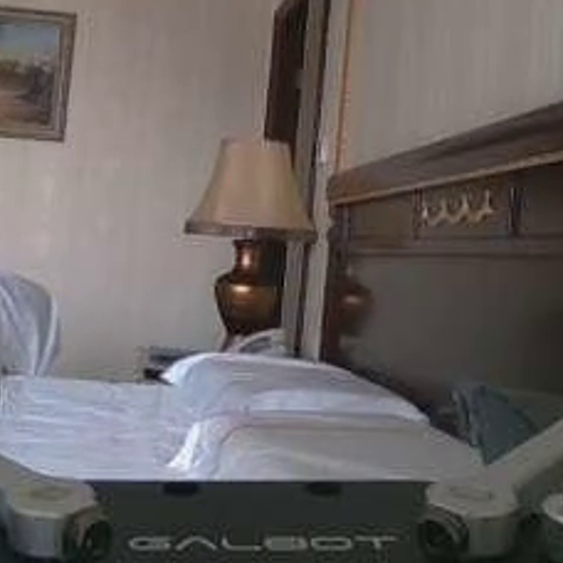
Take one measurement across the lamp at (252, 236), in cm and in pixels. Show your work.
Physical size ~ 56.1 cm
Edge pixels: (222, 145), (278, 314)
Size in the image = sqrt((278 - 222)**2 + (314 - 145)**2) = 178 px
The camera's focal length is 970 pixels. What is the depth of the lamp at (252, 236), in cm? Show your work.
Distance from the camera = focal length * physical size / size in the image = 970 * 56.1 / 178 = 305.7 cm
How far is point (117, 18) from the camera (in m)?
4.320
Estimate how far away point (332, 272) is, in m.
2.587
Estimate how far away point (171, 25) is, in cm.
433.1
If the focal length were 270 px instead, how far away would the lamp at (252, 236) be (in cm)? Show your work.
Distance from the camera = focal length * physical size / size in the image = 270 * 56.1 / 178 = 85.1 cm
